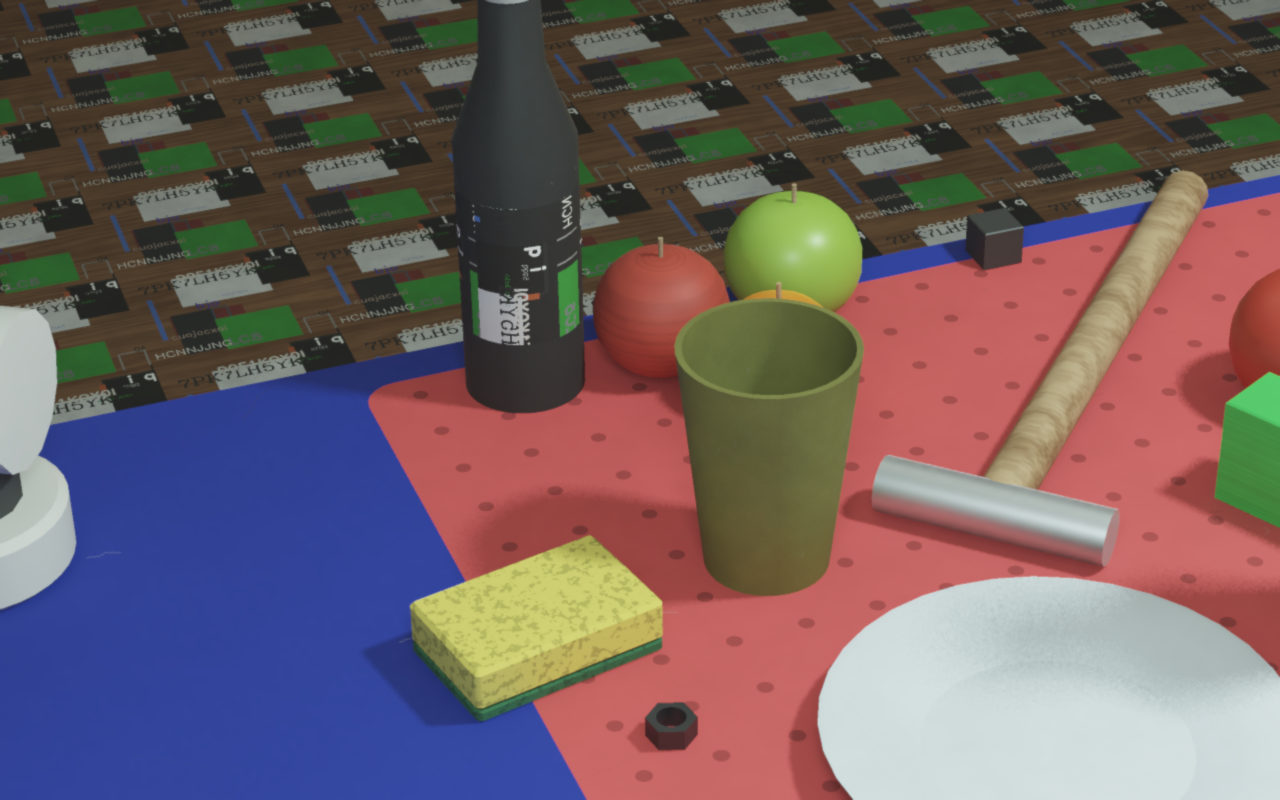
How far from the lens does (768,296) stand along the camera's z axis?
54.47 inches

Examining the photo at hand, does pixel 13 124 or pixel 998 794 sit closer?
pixel 998 794

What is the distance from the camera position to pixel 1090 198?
2802mm

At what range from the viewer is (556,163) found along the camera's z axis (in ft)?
4.379

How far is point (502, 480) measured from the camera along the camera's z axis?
1355 millimetres

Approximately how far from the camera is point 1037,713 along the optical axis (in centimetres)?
119.9

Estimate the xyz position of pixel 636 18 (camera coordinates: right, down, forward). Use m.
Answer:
(-0.004, -0.422, 3.155)

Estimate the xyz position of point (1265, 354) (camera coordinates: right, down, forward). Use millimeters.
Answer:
(297, -22, 1355)

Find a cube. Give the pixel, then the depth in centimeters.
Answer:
(994, 239), 150.2 centimeters

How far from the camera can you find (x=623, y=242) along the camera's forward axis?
2743 mm

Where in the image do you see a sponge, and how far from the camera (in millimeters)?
(536, 627), 1216 millimeters

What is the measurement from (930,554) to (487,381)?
0.797ft

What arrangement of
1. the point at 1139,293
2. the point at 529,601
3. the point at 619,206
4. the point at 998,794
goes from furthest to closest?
the point at 619,206 > the point at 1139,293 > the point at 529,601 > the point at 998,794

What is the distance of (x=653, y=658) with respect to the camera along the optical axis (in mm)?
1240

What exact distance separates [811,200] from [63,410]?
1.225 m

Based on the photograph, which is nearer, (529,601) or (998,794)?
(998,794)

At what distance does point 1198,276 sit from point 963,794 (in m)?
0.444

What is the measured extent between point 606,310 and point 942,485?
7.91 inches

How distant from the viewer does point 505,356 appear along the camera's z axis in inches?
54.54
